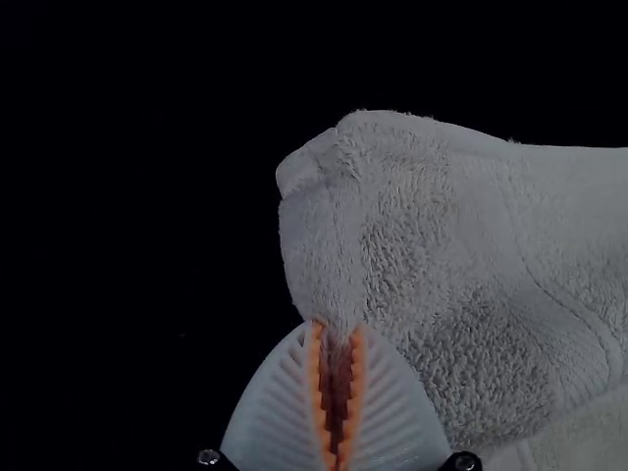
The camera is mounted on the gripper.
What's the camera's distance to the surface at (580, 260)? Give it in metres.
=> About 0.167 m
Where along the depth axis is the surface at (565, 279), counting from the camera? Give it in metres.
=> About 0.165 m
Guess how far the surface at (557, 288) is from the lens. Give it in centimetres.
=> About 16.4 cm
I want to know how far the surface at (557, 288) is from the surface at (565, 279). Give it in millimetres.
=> About 5 mm
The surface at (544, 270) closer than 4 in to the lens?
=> No
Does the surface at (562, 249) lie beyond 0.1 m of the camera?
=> Yes
